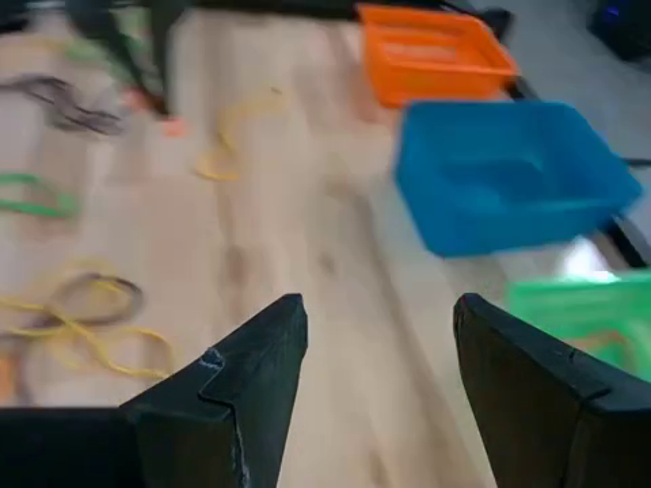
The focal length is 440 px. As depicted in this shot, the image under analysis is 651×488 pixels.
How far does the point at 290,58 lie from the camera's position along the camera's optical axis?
0.489 metres

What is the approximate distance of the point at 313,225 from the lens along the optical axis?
35.2cm

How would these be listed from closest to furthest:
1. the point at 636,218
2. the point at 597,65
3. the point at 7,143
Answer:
the point at 7,143
the point at 636,218
the point at 597,65

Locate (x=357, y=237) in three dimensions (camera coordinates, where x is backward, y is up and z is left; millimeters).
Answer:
(-352, 5, -26)

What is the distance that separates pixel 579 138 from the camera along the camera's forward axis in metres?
0.401

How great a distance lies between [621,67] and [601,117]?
727 mm

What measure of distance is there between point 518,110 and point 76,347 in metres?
0.398

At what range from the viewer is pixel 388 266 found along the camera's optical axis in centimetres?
34.0

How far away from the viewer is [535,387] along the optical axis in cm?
7.0

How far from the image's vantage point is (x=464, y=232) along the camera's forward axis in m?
0.323

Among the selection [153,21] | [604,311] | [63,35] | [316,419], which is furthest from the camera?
[63,35]

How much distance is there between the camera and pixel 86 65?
41.8 cm

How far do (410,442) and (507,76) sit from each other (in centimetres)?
37.2

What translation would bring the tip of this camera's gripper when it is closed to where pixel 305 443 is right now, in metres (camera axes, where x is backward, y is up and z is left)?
(-0.145, -0.097, 0.026)

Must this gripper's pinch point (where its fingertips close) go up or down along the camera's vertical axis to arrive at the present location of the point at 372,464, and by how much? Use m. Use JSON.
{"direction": "down", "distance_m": 0.109}

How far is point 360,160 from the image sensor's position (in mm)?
407

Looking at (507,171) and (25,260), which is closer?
(25,260)

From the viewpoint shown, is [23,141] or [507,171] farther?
[507,171]

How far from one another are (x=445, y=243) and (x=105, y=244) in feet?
0.806

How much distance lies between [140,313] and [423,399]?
0.618 feet

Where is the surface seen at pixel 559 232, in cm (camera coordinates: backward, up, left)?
(-35.8, 1.0, -19.5)

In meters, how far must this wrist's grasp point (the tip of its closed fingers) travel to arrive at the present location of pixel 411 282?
0.232

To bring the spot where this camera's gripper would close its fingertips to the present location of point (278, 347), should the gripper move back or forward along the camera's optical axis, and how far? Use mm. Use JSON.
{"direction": "back", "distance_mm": 30}

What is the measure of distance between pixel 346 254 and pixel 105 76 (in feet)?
0.932

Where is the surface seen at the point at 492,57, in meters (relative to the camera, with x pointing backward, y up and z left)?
(-0.481, 0.209, -0.188)

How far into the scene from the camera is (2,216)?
12.14 inches

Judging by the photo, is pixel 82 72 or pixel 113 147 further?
pixel 82 72
